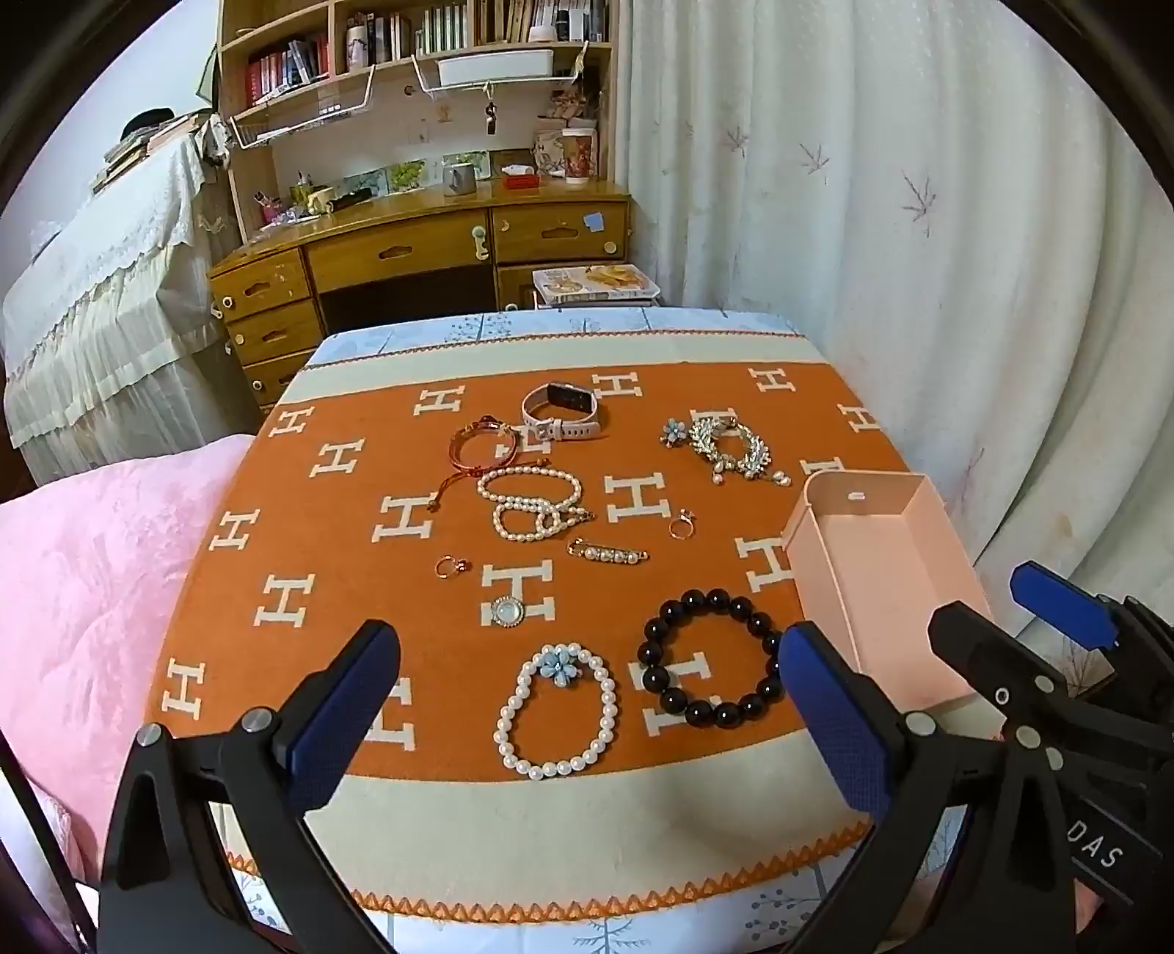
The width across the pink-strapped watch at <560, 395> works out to 2.7 in.
